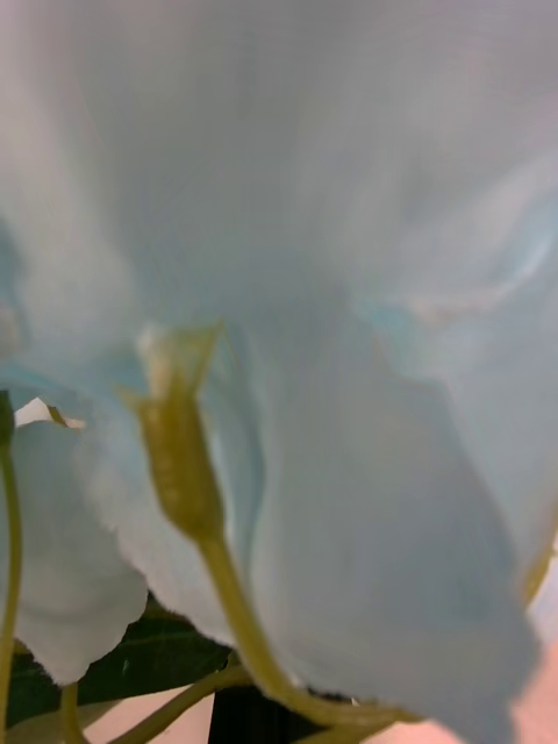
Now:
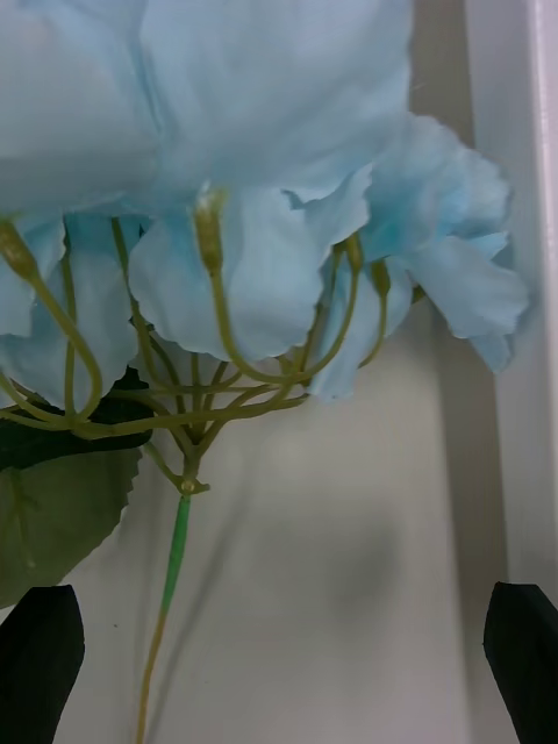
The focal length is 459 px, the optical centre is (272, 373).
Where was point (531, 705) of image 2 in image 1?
out of view
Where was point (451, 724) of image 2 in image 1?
out of view
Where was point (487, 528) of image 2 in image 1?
out of view
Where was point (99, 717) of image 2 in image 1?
out of view
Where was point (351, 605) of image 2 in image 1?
out of view
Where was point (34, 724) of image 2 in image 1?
out of view
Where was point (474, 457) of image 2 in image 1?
out of view
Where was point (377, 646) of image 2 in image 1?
out of view
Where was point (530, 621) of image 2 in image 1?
out of view
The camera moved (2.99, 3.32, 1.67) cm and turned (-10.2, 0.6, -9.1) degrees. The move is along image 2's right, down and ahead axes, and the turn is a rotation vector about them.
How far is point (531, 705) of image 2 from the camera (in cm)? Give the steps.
Match in image 1: out of view, so can't triangulate
Estimated depth ≈ 8.0 cm
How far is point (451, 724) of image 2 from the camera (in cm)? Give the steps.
Match in image 1: out of view, so can't triangulate
Estimated depth ≈ 16.3 cm
